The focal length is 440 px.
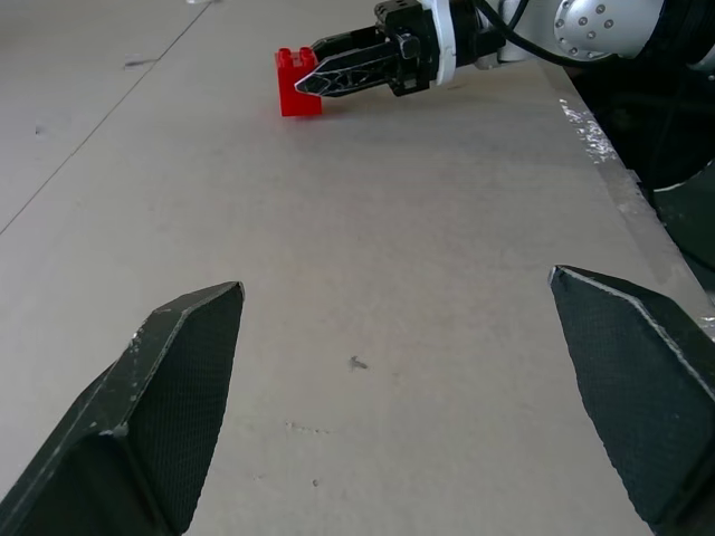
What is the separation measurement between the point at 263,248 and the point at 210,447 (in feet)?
0.565

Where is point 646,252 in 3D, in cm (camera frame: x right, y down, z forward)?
(16.0, -0.9, 24.1)

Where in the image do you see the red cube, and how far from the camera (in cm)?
(298, 98), 33.0 cm

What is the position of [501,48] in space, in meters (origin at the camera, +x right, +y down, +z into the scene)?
(0.102, -0.158, 0.312)

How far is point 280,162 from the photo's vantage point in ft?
0.991

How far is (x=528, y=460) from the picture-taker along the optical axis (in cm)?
16.6

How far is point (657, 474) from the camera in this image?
0.067m

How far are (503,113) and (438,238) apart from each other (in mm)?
156

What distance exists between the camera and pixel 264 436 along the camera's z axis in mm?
173

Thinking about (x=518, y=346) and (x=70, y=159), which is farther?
(x=70, y=159)

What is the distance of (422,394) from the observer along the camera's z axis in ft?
0.609

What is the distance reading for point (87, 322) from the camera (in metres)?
0.211

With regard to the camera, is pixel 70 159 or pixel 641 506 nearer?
pixel 641 506

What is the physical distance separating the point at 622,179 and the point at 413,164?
137 mm

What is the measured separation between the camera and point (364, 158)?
1.000ft

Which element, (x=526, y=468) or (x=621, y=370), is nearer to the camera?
(x=621, y=370)

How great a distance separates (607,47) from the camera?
0.293 metres

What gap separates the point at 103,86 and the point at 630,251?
0.426m
